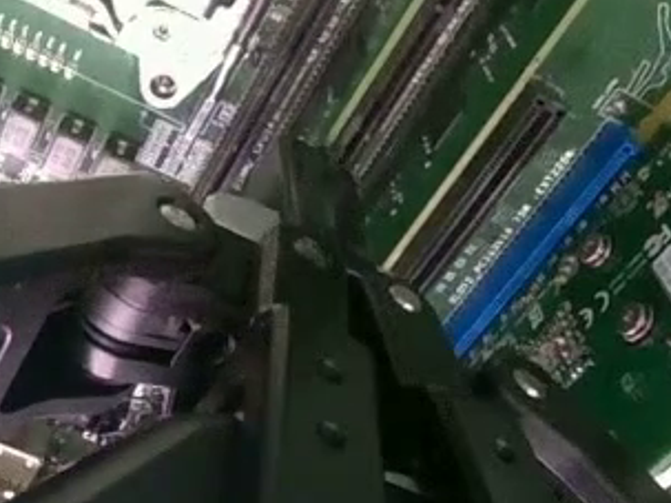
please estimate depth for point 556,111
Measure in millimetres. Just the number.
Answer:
175
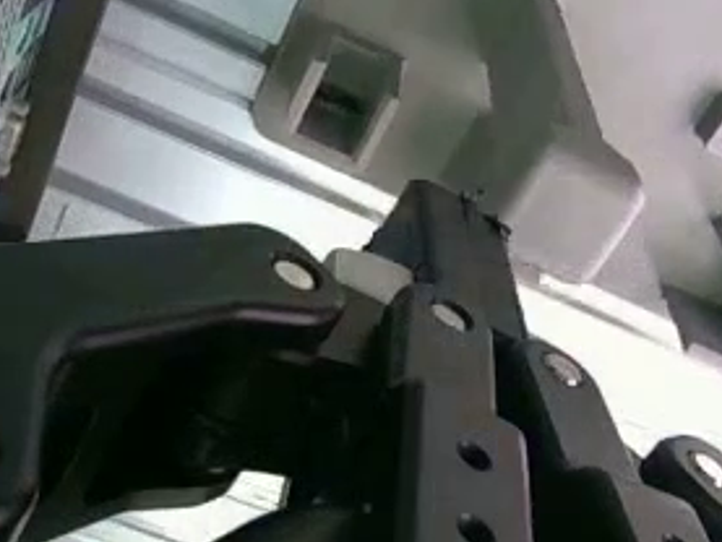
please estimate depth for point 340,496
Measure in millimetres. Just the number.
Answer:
106
